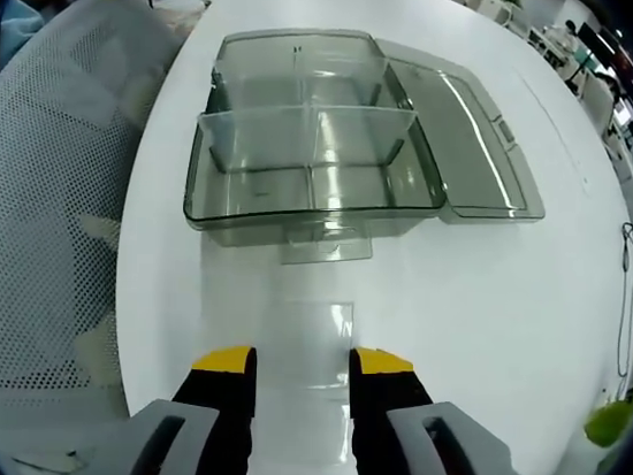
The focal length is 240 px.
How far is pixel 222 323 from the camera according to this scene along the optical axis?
12.2 cm

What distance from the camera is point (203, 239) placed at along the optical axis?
0.134m

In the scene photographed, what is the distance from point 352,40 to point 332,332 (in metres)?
0.210

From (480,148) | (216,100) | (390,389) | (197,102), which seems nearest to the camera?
(390,389)

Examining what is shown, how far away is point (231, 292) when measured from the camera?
12.7 centimetres

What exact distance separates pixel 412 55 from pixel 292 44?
0.105 m

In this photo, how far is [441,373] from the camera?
12.0 centimetres

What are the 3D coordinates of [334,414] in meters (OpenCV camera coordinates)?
(0.011, 0.099, 0.110)

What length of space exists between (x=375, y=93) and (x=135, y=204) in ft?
0.628

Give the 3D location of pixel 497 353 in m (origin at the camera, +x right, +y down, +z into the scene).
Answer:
(0.132, 0.082, 0.124)

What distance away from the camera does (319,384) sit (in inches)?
4.55

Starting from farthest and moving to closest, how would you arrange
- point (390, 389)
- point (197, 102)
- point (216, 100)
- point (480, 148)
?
point (197, 102) > point (480, 148) > point (216, 100) > point (390, 389)

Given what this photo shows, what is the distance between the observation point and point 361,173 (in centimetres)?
15.3

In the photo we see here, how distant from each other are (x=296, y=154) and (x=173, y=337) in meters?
0.133

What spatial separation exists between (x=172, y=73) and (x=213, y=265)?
221 mm

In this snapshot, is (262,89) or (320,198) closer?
(320,198)

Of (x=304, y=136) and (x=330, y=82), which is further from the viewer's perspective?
(x=330, y=82)

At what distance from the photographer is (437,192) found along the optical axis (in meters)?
0.105

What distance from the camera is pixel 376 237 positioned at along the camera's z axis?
0.142 metres

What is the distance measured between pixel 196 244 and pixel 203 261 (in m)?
0.012

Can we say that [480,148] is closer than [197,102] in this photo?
Yes

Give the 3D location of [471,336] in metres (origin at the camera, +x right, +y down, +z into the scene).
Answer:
(0.103, 0.064, 0.128)

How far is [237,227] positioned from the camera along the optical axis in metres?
0.094
